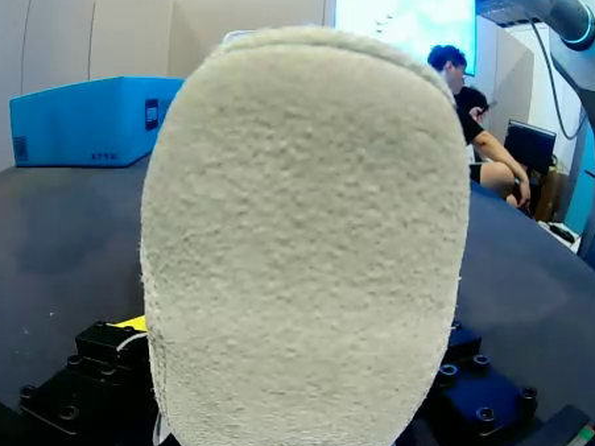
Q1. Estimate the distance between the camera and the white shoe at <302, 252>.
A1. 0.045 m or so.

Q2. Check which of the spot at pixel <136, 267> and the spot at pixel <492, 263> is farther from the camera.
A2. The spot at pixel <492, 263>, it's more distant.

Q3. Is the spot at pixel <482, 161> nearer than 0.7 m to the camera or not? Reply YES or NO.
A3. NO

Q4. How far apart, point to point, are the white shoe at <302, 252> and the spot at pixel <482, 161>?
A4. I get 1.312 m.

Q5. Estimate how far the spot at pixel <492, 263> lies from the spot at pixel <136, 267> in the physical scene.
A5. It's about 0.302 m.

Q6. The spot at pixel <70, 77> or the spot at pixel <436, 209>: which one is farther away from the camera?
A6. The spot at pixel <70, 77>, it's more distant.

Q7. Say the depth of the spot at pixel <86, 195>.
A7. Its depth is about 0.260 m.

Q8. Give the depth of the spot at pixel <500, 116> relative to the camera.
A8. The depth is 1.939 m.

